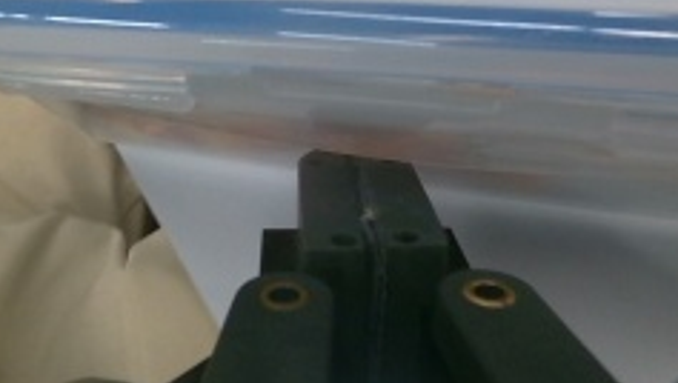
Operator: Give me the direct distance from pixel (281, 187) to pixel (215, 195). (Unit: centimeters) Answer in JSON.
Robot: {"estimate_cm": 1.8}
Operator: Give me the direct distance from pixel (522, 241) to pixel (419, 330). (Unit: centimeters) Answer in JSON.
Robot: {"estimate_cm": 4.5}
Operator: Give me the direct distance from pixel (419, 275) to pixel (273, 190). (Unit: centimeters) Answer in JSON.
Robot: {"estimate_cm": 7.2}
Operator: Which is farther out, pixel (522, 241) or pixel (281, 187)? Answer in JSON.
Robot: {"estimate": "pixel (281, 187)"}
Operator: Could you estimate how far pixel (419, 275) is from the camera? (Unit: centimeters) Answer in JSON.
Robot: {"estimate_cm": 8.4}
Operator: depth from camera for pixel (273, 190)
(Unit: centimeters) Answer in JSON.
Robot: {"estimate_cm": 15.0}
